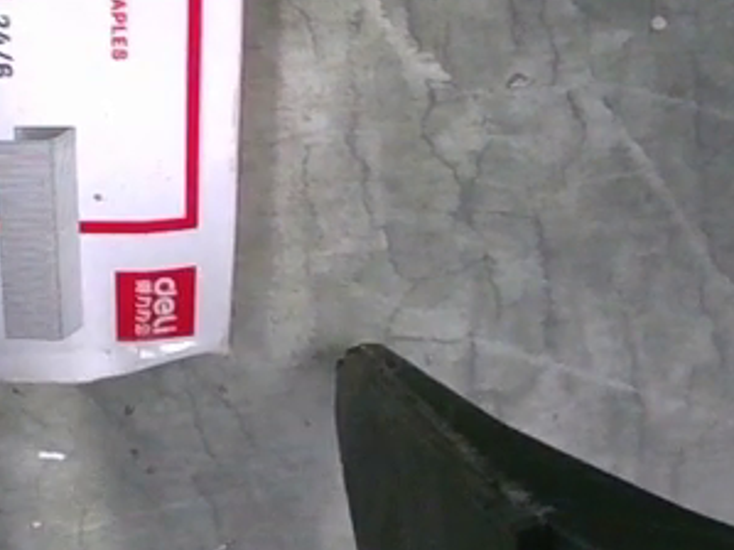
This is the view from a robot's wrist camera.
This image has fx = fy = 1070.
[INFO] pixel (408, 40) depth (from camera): 13.8 cm
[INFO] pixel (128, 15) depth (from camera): 11.6 cm
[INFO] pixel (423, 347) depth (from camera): 16.0 cm
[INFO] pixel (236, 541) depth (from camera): 17.0 cm
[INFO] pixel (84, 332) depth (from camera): 13.1 cm
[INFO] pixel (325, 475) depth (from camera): 16.7 cm
